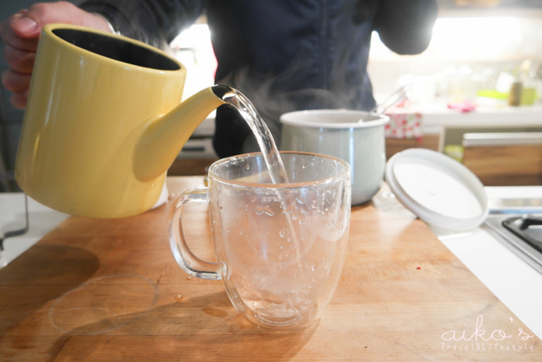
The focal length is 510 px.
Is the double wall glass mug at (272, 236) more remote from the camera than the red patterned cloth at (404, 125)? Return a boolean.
false
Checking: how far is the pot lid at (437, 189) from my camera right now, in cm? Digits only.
55.3
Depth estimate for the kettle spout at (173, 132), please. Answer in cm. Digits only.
37.3
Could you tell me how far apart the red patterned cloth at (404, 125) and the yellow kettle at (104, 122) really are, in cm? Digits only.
110.4
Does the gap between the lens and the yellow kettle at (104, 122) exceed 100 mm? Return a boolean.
true
